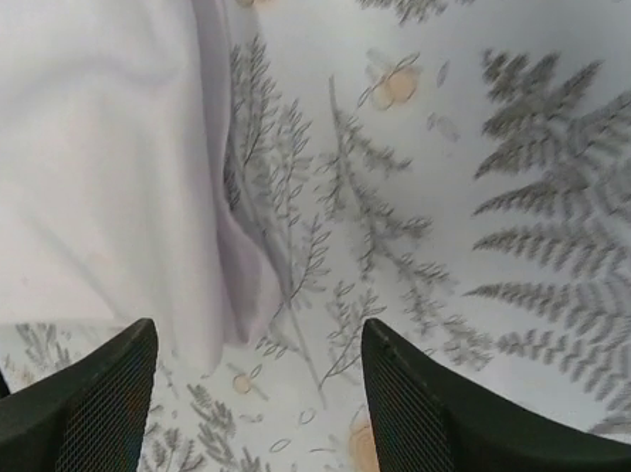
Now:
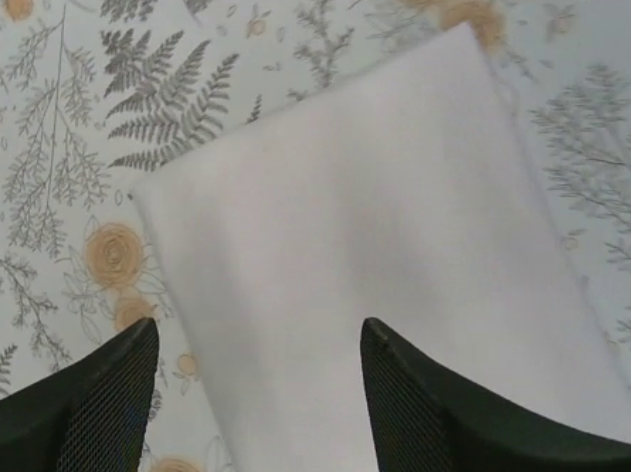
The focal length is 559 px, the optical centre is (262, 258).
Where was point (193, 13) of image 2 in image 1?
out of view
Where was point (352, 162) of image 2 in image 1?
out of view
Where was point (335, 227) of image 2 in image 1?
out of view
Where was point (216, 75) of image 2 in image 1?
out of view
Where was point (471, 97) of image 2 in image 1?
out of view
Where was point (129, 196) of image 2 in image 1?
out of view
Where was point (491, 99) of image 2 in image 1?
out of view
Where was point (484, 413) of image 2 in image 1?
on the gripper
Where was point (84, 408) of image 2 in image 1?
on the gripper
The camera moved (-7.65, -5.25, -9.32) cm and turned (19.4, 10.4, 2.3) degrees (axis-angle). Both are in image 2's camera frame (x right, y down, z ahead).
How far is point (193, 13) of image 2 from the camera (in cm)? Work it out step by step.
Match in image 1: out of view, so can't triangulate
Estimated depth ≈ 32.5 cm
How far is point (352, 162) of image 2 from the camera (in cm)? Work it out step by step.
Match in image 1: out of view, so can't triangulate
Estimated depth ≈ 30.4 cm
